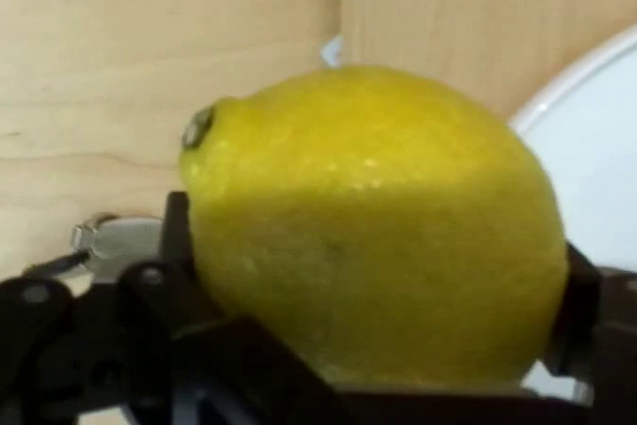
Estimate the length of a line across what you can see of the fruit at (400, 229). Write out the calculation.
True span ≈ 7.0 cm
Endpoints: (189, 223), (563, 234)
Span in the image = sqrt((563 - 189)^2 + (234 - 223)^2) = 374 px
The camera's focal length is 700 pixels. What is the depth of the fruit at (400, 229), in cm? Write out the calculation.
Distance = focal length * true span / span in the image = 700 * 7.0 / 374 = 13.1 cm
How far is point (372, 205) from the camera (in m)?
0.122
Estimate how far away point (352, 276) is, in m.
0.121
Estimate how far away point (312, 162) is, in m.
0.125
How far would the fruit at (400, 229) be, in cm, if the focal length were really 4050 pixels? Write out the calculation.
Distance = focal length * true span / span in the image = 4050 * 7.0 / 374 = 75.8 cm
